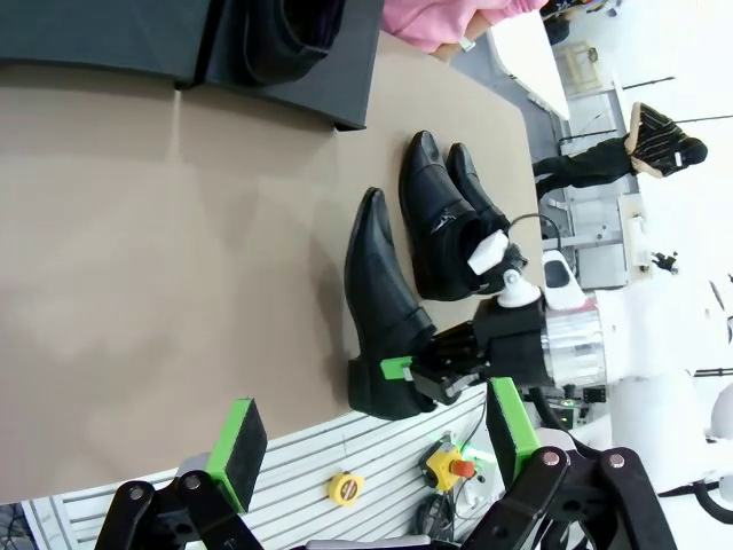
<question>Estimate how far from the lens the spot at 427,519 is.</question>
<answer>31.5 inches</answer>
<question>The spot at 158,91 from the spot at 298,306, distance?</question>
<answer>11.5 inches</answer>
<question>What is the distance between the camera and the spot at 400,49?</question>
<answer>25.7 inches</answer>
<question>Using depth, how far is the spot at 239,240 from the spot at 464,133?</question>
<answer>21.2 inches</answer>
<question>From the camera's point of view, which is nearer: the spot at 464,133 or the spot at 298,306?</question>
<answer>the spot at 298,306</answer>
